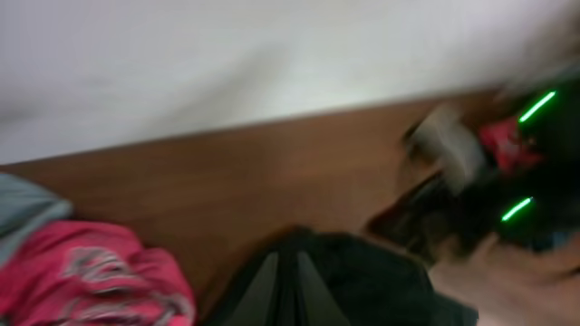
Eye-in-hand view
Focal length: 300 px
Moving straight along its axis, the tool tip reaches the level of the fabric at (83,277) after 21.5 centimetres.
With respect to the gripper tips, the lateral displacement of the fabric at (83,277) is 28.1 centimetres left.
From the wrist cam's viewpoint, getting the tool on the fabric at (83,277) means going down.
